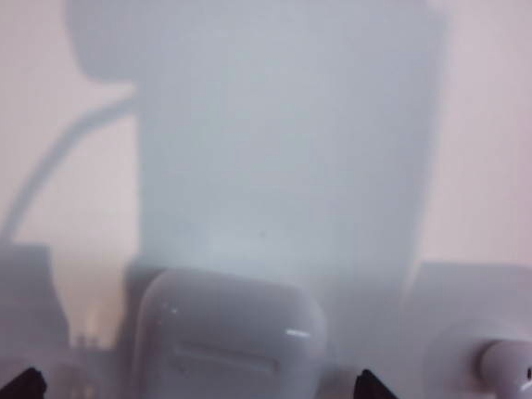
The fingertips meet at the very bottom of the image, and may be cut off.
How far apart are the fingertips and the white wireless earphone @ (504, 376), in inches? 2.9
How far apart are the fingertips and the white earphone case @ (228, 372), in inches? 0.3
